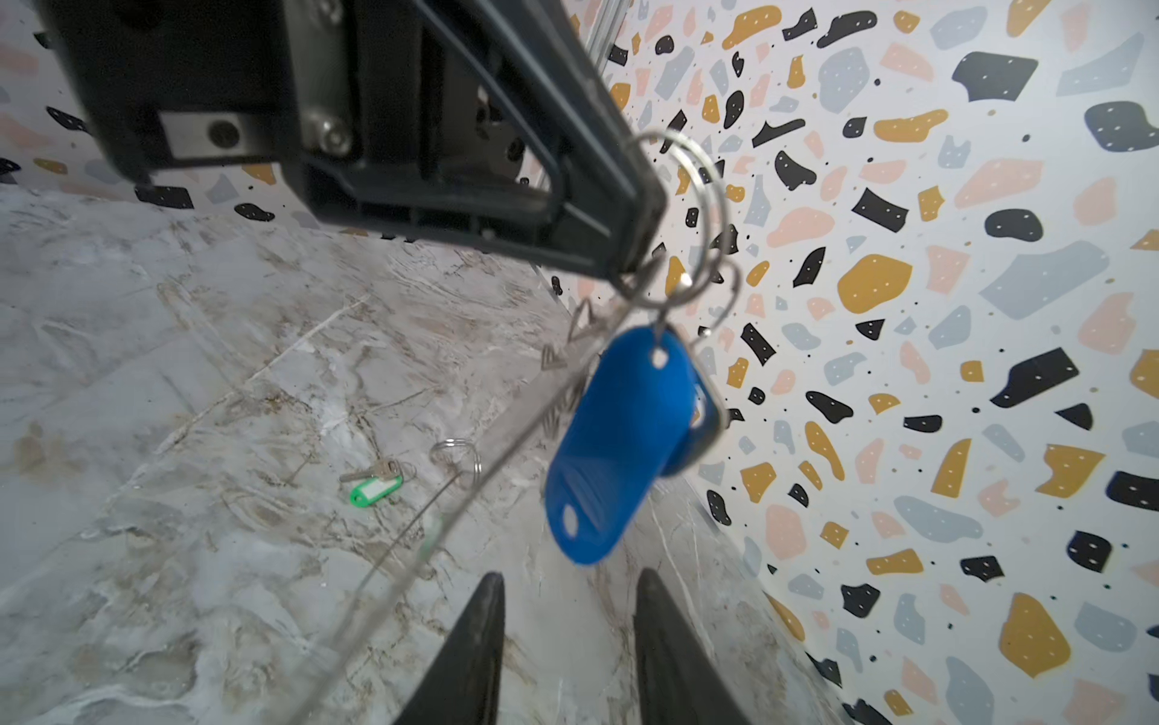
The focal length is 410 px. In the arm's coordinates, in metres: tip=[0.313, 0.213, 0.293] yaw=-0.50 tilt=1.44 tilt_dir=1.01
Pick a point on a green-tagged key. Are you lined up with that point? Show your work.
Green-tagged key: pixel (374, 485)
Where the gripper would land if it went straight down: (565, 590)
Error right in the image ≈ -0.071 m
Error up in the image ≈ 0.204 m
Image right, in the arm's axes = (cos(yaw), sin(yaw)) = (cos(-0.50), sin(-0.50)) = (0.878, -0.479)
Image up, in the arm's axes = (-sin(yaw), cos(yaw)) = (0.479, 0.878)
Move = error right × image right + error up × image up = -0.071 × (0.878, -0.479) + 0.204 × (0.479, 0.878) = (0.035, 0.213) m
Goal = tip + move = (0.313, 0.213) + (0.035, 0.213) = (0.348, 0.426) m
Distance to move = √(0.035² + 0.213²) = 0.216 m
Lined up (within 0.02 m)? 0.216 ≥ 0.02, so no
